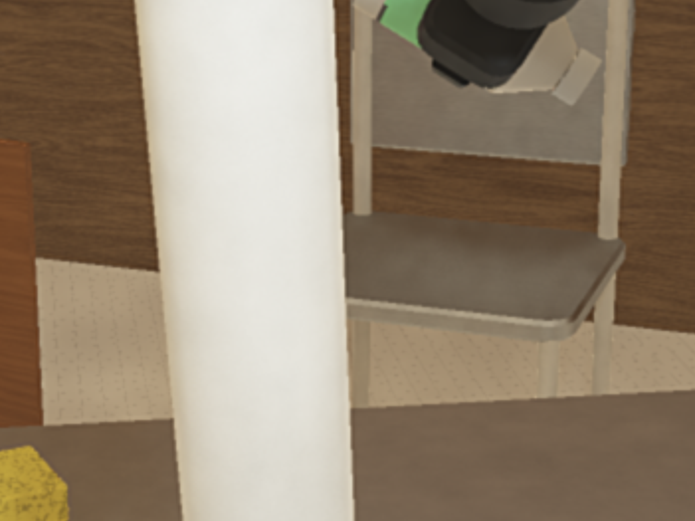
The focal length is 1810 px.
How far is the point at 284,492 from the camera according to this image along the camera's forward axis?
0.540 metres

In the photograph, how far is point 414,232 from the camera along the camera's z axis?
2.729 m

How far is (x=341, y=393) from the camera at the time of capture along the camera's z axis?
54.3 centimetres

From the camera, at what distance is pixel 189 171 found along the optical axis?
49.2cm

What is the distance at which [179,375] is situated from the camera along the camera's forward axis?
0.533 m

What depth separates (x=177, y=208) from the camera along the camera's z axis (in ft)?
1.643

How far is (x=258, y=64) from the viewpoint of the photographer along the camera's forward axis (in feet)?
1.558
